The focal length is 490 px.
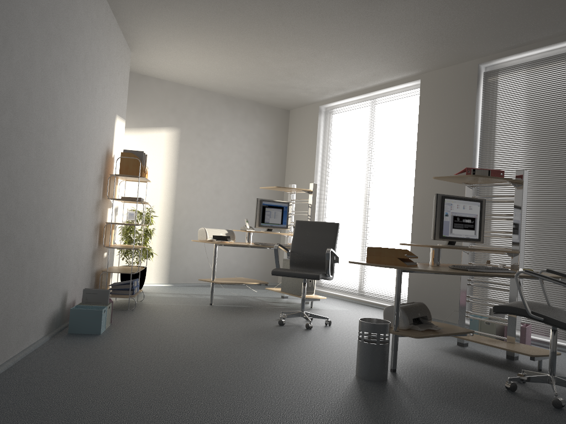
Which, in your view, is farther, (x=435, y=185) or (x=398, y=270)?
(x=435, y=185)

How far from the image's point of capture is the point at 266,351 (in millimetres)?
3700

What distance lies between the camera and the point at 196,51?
586 centimetres

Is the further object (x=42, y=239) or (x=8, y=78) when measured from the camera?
(x=42, y=239)

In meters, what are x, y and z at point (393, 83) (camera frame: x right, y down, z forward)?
(1.47, -1.71, 6.49)

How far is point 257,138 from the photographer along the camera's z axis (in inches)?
317

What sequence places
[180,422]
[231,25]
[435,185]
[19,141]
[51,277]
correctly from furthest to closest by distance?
[435,185]
[231,25]
[51,277]
[19,141]
[180,422]

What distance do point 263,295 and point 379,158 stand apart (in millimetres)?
2508

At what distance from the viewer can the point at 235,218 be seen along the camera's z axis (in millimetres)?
7830

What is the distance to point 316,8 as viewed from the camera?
4525mm

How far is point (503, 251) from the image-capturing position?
154 inches

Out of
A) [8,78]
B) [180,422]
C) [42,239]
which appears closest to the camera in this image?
[180,422]

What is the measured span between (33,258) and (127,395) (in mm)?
1255

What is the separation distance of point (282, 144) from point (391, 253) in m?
5.11

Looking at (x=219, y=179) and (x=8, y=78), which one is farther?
(x=219, y=179)

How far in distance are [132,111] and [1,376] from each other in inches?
188

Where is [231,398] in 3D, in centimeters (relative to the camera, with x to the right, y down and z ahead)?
(-28, 101, 264)

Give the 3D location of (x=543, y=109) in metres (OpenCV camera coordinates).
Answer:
(2.60, -1.03, 4.89)

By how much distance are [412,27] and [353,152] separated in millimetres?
2673

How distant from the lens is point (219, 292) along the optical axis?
22.4ft

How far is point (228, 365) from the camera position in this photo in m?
3.26

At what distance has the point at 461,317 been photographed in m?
4.41

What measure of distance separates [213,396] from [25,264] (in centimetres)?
149
